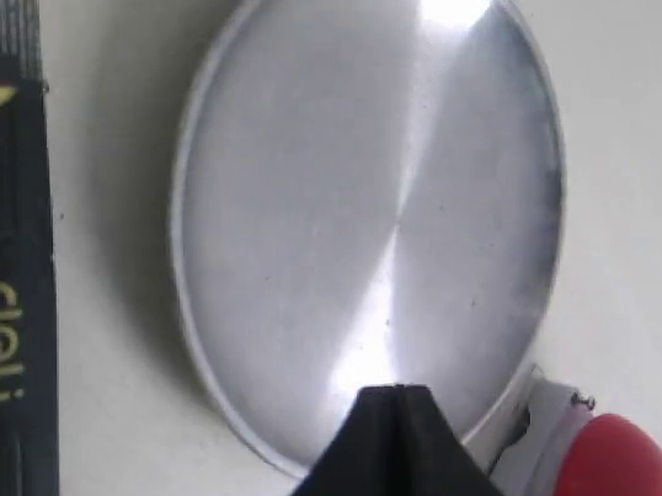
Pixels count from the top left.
range to the dish at x=369, y=209 from gripper tips: 12.5 centimetres
